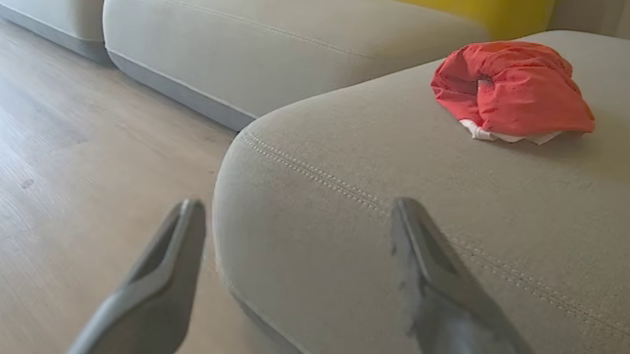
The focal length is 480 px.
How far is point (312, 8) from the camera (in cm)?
110.3
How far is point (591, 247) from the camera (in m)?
0.385
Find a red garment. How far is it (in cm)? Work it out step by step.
Position in the image: (504, 85)
Endpoints: (436, 93), (575, 85)
Apparent size = √((575 - 436)² + (93 - 85)²) = 139 px
Actual size ≈ 15.6 cm
Depth = focal length · actual size / apparent size = 480 · 15.6 / 139 = 53.9 cm
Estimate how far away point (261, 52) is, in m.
1.079
